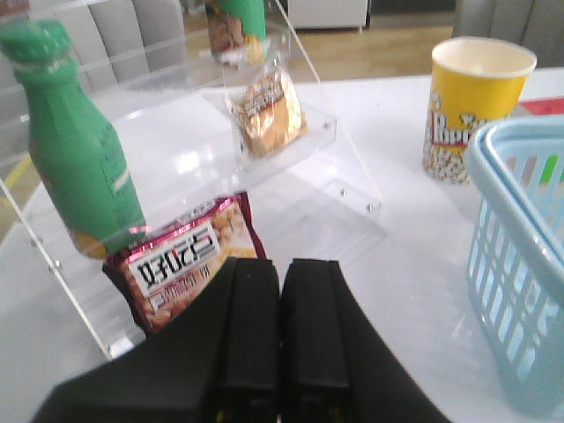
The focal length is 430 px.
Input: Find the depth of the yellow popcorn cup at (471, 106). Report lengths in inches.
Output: 20.6
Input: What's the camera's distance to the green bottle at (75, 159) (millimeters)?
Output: 326
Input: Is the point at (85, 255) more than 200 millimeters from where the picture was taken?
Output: yes
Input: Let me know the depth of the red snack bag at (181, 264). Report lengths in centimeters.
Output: 38.4
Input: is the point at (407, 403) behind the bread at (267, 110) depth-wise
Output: no
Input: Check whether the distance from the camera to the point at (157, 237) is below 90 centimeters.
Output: yes
